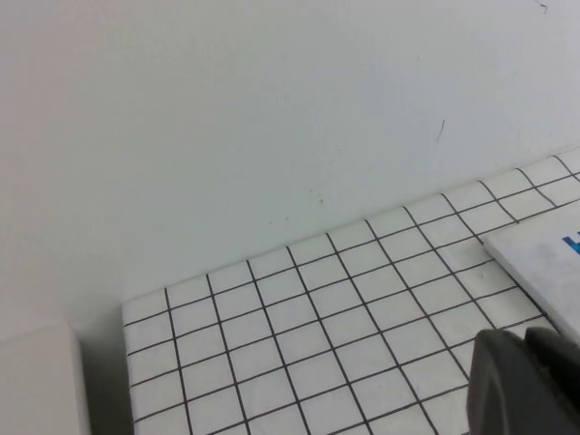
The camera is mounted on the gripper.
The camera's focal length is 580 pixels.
Prompt: I wonder if point (x=573, y=401) is further away from the camera than point (x=130, y=53).
[A] Yes [B] No
Response: [B] No

Prompt: Camera-to-point (x=280, y=106) range?
[A] 22.1 in [B] 13.2 in
Response: [A] 22.1 in

Prompt: So is point (x=563, y=217) further from the camera than 40 in, would you say?
[A] Yes [B] No
Response: [B] No

Prompt: How far back from the lens is point (x=37, y=235)?
[A] 31.1 in [B] 22.2 in
Response: [B] 22.2 in

Prompt: What's the depth to point (x=58, y=303)?
[A] 11.8 in [B] 17.1 in [C] 35.8 in [D] 24.7 in
Response: [D] 24.7 in

Prompt: What's the camera's distance to point (x=327, y=124)?
[A] 23.3 in [B] 11.4 in [C] 47.8 in
Response: [A] 23.3 in

